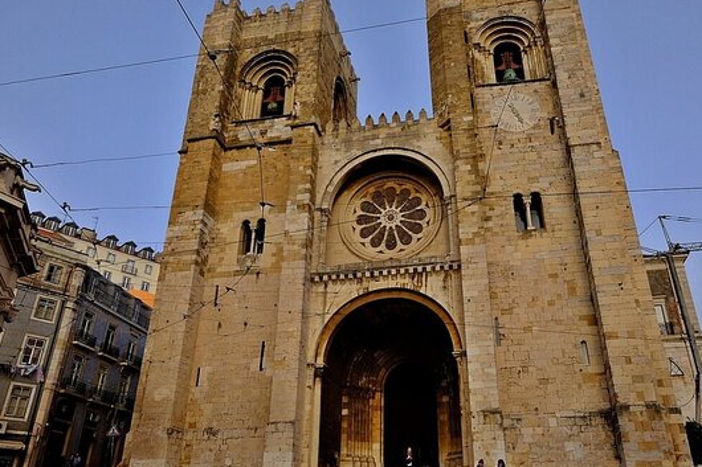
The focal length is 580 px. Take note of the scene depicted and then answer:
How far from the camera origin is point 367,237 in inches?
744

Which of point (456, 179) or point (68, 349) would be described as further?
point (68, 349)

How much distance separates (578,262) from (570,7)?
30.8 feet

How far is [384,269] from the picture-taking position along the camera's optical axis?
17.2 m

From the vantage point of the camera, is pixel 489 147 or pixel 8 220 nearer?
pixel 8 220

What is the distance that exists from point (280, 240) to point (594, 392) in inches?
389

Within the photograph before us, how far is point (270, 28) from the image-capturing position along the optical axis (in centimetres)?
2328

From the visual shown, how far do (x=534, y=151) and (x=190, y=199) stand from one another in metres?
11.1

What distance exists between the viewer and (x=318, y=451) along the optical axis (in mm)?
15899

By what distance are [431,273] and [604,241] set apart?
471 cm

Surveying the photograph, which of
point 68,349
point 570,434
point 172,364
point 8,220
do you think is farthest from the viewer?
point 68,349

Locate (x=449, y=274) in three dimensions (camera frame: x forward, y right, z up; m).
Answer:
(16.58, 2.81, -1.17)

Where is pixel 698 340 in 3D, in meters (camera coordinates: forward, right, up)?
(24.74, 14.84, -4.58)

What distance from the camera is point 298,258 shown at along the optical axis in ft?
56.9

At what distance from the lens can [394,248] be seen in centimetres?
1850

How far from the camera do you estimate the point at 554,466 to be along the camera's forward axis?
1363cm

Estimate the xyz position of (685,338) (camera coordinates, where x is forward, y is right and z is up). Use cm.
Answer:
(2480, 1431, -447)

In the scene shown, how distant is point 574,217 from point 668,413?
5.66 meters

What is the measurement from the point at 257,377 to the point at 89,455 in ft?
58.9

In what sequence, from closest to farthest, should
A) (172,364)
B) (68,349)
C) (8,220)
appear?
1. (8,220)
2. (172,364)
3. (68,349)

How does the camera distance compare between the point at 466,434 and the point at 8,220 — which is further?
the point at 466,434

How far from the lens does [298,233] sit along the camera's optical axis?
17.8 meters

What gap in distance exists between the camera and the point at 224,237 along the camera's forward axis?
19.1 m
